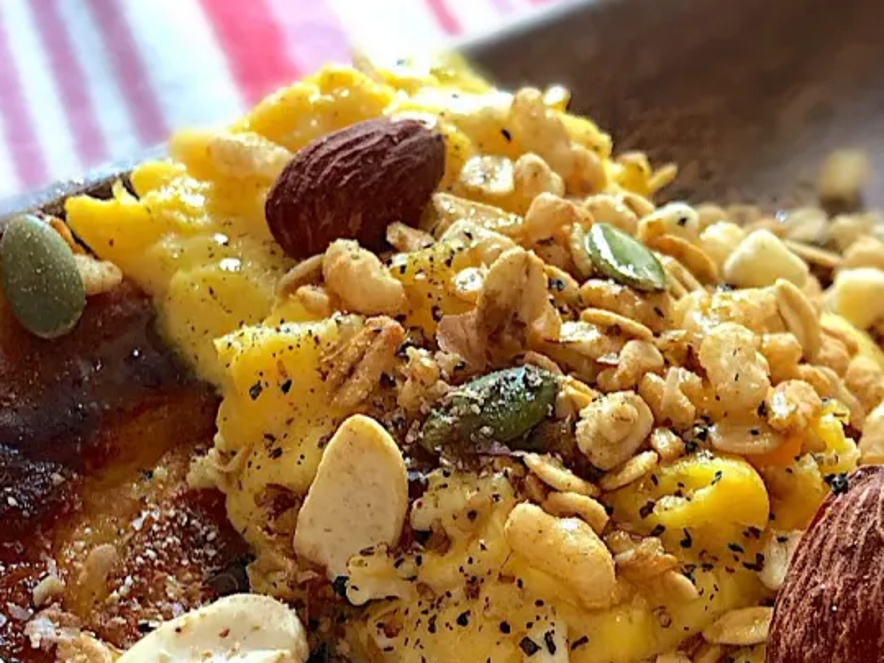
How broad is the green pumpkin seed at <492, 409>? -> About 0.6 cm, judging by the image.
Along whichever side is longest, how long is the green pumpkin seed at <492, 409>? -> Maybe 1.3 cm.
